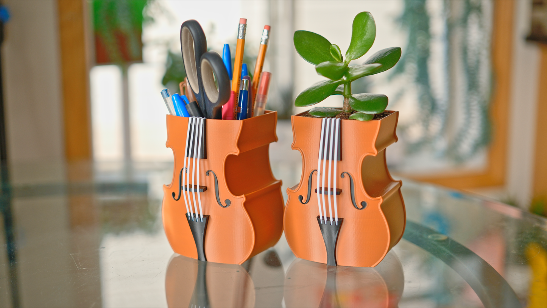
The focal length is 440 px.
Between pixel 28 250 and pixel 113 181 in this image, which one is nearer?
pixel 28 250

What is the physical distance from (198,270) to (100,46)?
1.54m

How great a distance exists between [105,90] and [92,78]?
0.07 meters

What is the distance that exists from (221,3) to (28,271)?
5.25ft

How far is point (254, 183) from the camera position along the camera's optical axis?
0.49 m

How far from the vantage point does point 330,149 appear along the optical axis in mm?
433

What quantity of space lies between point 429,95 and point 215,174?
1788mm

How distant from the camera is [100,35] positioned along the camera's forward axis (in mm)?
1724

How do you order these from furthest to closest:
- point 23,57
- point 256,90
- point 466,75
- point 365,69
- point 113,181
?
point 466,75, point 23,57, point 113,181, point 256,90, point 365,69

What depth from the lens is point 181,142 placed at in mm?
475

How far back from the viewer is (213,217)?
0.46m

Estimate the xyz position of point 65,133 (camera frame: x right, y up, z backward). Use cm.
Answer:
(-83, 8, -174)

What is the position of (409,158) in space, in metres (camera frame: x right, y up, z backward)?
(0.68, -0.02, -2.17)

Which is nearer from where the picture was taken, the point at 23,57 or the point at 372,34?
the point at 372,34

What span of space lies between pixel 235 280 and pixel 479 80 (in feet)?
6.54

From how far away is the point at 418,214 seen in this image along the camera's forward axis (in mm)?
647

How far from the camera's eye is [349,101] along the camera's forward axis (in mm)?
428

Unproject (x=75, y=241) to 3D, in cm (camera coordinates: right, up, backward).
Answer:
(-25, -11, -54)

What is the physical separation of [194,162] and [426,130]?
1.82 metres

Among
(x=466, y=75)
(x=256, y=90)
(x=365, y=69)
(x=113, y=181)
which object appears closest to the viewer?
(x=365, y=69)

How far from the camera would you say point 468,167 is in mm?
2268

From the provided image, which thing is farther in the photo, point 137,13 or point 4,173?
point 137,13

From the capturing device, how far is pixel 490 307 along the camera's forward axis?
365 mm
